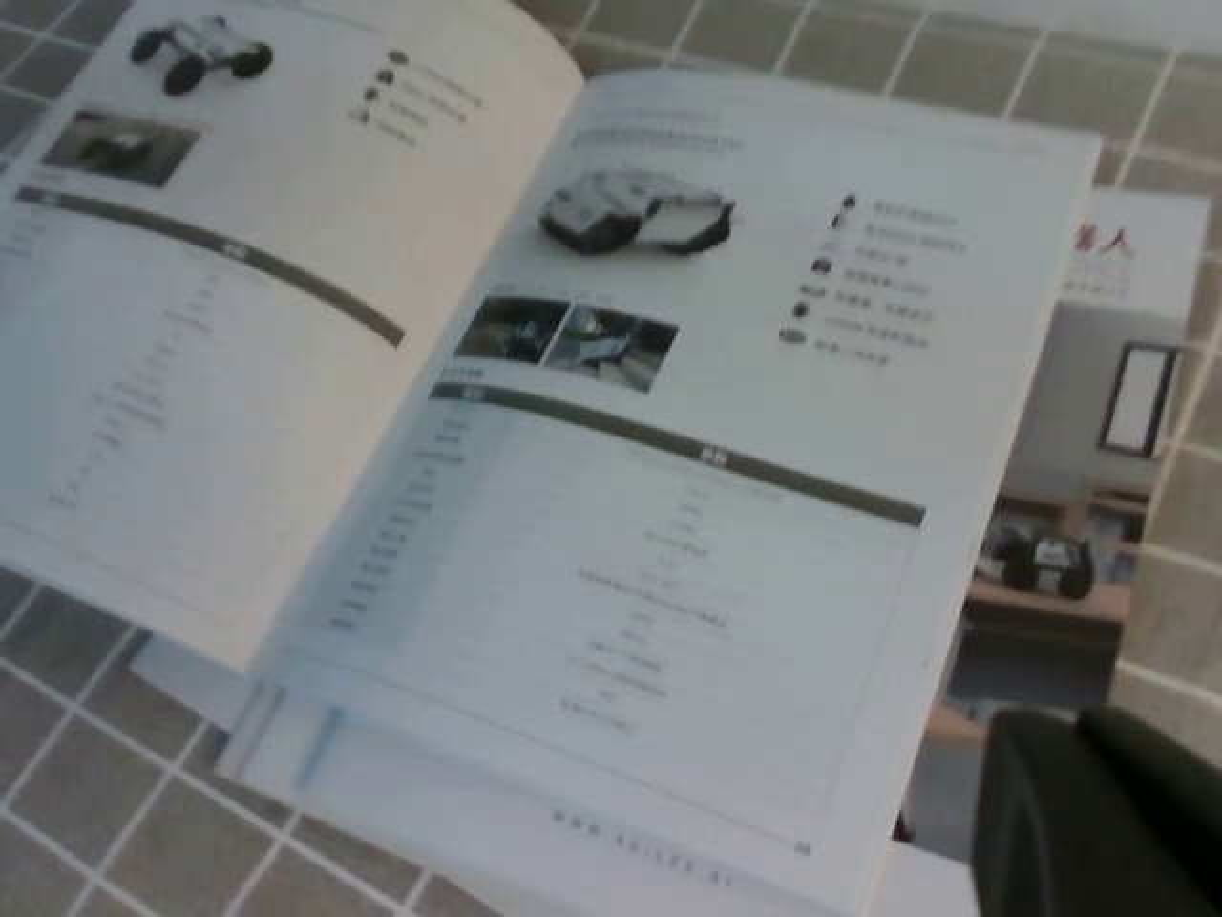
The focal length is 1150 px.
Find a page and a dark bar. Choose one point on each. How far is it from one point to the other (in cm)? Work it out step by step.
Page: pixel (264, 195), depth ≈ 43.9 cm
Dark bar: pixel (715, 457), depth ≈ 37.5 cm
Offset in the image plane ≈ 19.2 cm
Depth offset = 43.9 - 37.5 = 6.4 cm
Total distance = sqrt(offset in the image plane^2 + depth offset^2) = sqrt(19.2^2 + 6.4^2) = 20.2 cm
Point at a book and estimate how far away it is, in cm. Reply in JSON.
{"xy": [554, 421], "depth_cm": 39.3}
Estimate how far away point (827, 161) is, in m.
0.433
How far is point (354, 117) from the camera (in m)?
0.451
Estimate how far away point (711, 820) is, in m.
0.322
